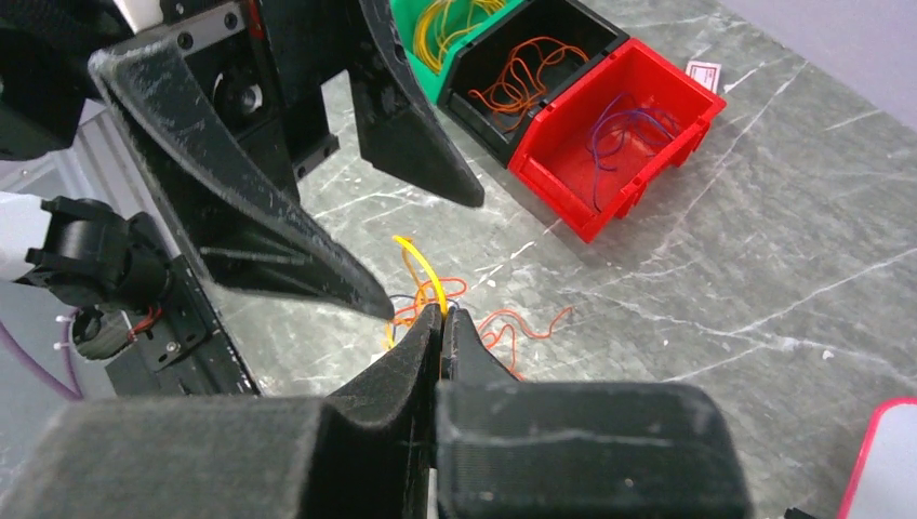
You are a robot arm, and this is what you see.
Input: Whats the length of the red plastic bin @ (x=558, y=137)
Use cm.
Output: 18.3 cm
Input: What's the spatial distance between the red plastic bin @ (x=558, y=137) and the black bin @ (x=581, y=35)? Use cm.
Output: 12.7 cm
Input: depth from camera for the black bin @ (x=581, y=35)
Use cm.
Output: 52.8 cm
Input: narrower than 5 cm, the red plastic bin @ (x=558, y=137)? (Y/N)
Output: N
